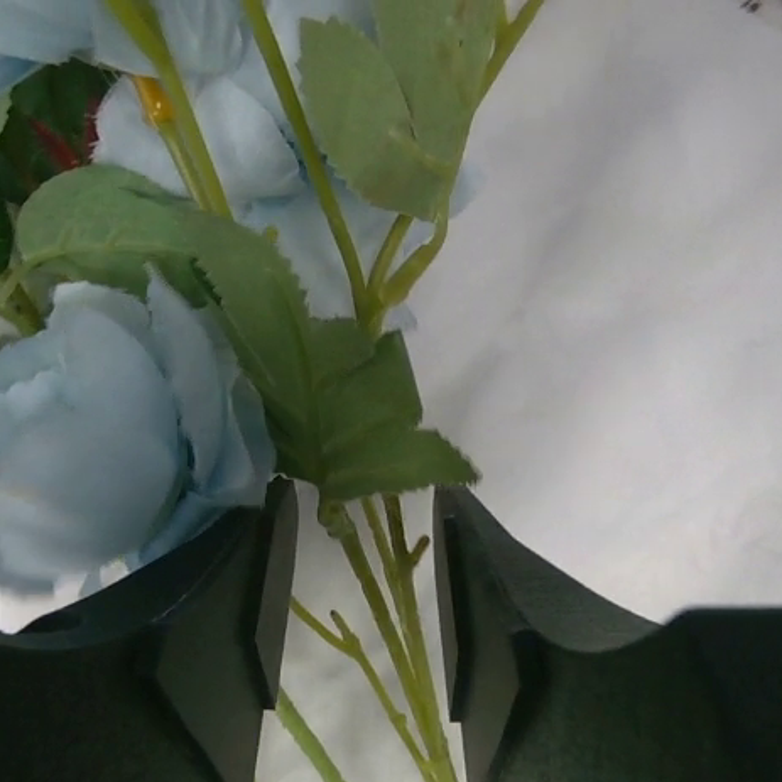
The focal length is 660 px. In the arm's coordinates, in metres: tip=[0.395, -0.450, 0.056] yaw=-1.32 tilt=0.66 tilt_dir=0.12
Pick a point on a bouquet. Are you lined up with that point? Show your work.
Bouquet: at (198, 198)
Spot straight below the gripper: (358, 461)
Gap right in the picture ~ -0.029 m
Gap up in the picture ~ 0.062 m
Picture right, in the arm's axes = (cos(yaw), sin(yaw)) = (cos(-1.32), sin(-1.32)) = (0.248, -0.969)
Picture up, in the arm's axes = (-sin(yaw), cos(yaw)) = (0.969, 0.248)
Move = gap right * picture right + gap up * picture up = -0.029 * (0.248, -0.969) + 0.062 * (0.969, 0.248) = (0.053, 0.043) m
Target = tip + move = (0.395, -0.450) + (0.053, 0.043) = (0.448, -0.407) m
Distance to move = sqrt(0.053**2 + 0.043**2) = 0.068 m
Lined up (within 0.02 m)? 0.068 >= 0.02, so no
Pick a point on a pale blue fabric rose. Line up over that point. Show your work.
Pale blue fabric rose: at (108, 434)
Spot straight below the gripper: (358, 461)
Gap right in the picture ~ -0.041 m
Gap up in the picture ~ 0.025 m
Picture right, in the arm's axes = (cos(yaw), sin(yaw)) = (cos(-1.32), sin(-1.32)) = (0.248, -0.969)
Picture up, in the arm's axes = (-sin(yaw), cos(yaw)) = (0.969, 0.248)
Move = gap right * picture right + gap up * picture up = -0.041 * (0.248, -0.969) + 0.025 * (0.969, 0.248) = (0.014, 0.046) m
Target = tip + move = (0.395, -0.450) + (0.014, 0.046) = (0.409, -0.404) m
Distance to move = sqrt(0.014**2 + 0.046**2) = 0.048 m
Already lined up (within 0.02 m)? 0.048 >= 0.02, so no
